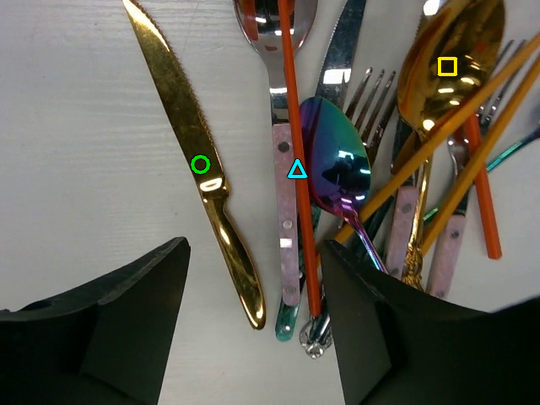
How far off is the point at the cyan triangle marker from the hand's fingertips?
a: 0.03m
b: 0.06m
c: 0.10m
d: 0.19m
b: 0.06m
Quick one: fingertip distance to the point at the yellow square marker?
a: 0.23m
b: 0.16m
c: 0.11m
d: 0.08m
c: 0.11m
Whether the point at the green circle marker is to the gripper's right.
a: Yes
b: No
b: No
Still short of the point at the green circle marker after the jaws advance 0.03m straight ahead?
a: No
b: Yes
b: Yes
